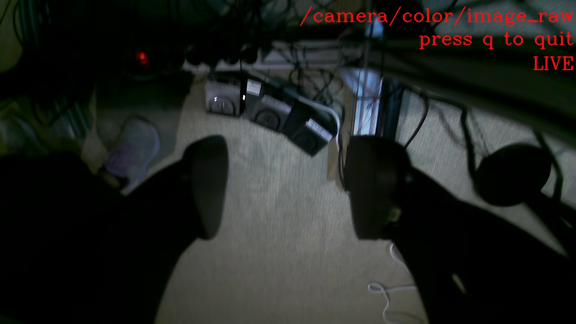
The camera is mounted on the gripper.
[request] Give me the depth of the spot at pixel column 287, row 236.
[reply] 38.7 cm
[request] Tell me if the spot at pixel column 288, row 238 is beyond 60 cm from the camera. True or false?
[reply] false
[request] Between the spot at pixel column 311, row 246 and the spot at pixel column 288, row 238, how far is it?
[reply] 4.1 cm
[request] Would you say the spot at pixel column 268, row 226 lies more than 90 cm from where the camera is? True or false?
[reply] false
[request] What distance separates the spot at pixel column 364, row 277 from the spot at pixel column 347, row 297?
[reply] 5.7 cm
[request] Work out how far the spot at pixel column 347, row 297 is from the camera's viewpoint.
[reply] 43.5 cm
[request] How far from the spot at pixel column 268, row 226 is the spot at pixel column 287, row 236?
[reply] 3.4 cm
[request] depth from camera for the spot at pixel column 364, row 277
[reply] 41.4 cm
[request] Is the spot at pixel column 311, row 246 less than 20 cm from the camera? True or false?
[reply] false
